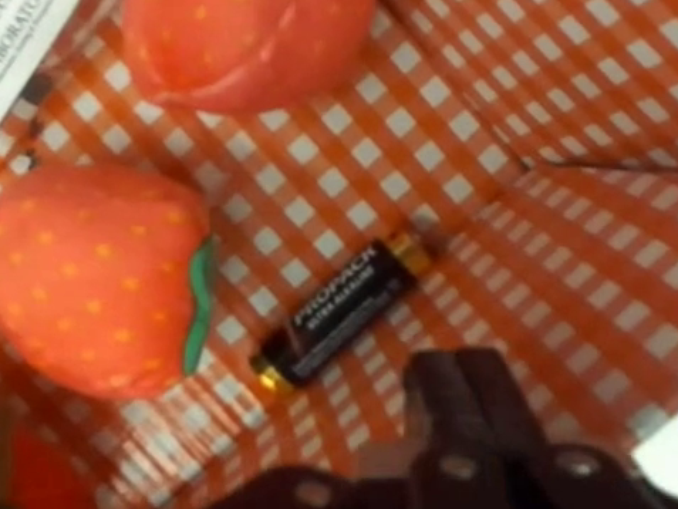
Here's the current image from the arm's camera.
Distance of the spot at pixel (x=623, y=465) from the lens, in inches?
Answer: About 5.2 inches.
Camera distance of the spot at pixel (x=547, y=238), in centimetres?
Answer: About 22.0 centimetres.
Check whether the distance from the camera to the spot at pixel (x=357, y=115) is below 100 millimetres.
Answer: No.
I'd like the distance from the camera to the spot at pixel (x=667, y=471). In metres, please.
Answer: About 0.264 metres.
